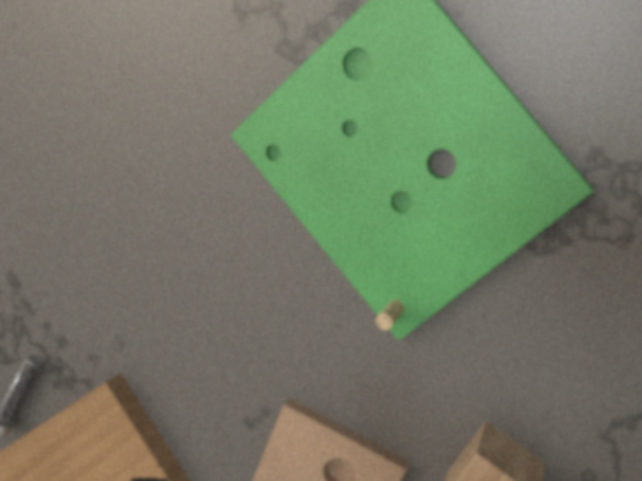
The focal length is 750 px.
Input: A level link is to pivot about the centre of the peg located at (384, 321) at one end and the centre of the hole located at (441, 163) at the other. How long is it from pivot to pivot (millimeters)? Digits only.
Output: 64
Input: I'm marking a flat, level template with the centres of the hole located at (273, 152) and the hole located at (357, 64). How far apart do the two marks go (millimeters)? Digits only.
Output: 53
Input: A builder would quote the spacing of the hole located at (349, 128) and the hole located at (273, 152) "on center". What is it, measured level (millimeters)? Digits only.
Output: 36
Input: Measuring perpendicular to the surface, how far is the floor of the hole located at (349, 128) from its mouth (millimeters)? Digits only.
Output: 5
